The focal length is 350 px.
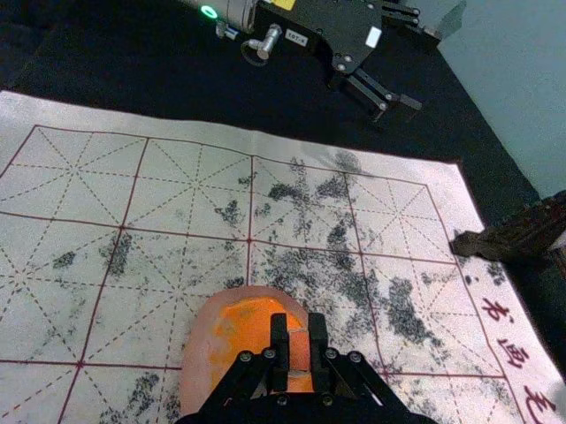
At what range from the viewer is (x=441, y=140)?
0.45m

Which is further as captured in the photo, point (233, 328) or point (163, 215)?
point (163, 215)

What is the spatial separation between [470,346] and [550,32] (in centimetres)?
41.4

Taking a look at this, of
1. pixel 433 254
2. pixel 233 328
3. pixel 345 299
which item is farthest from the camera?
pixel 433 254

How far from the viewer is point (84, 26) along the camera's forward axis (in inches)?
16.55

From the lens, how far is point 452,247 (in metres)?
0.33

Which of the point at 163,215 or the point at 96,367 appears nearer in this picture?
the point at 96,367

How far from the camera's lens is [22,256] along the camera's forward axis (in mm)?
235

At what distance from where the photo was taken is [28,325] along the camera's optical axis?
0.21m

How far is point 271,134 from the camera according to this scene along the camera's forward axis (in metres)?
0.37

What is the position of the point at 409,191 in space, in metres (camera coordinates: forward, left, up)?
(0.372, -0.137, 0.022)

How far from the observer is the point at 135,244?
0.852ft

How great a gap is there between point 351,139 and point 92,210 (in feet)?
0.91

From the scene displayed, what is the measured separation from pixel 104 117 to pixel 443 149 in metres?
0.39

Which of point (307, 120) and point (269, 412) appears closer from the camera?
point (269, 412)

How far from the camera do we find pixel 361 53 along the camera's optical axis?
0.26 m

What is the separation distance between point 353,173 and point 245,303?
0.20 meters

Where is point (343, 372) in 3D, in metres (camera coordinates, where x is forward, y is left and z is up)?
(0.138, -0.025, -0.064)

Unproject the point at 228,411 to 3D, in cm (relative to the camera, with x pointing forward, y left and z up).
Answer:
(10.5, 1.6, -6.0)

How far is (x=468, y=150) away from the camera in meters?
0.45

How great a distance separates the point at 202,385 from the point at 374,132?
0.34m

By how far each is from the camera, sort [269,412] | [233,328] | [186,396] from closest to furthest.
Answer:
[269,412] → [186,396] → [233,328]

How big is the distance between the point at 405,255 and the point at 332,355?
0.19 metres
